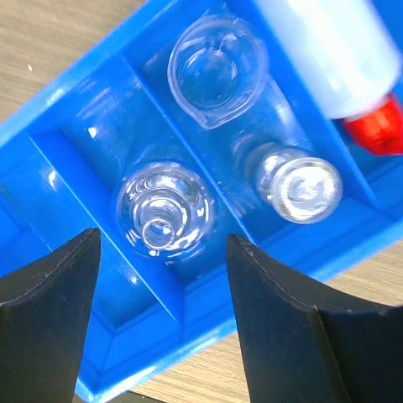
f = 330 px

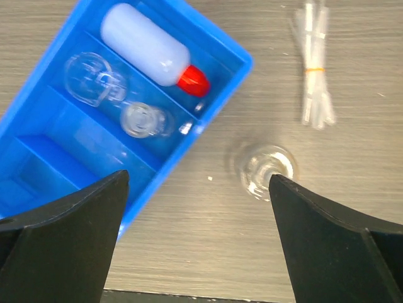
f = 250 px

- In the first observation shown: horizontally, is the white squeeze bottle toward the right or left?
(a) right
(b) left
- (a)
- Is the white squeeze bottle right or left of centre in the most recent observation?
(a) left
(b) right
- (a)
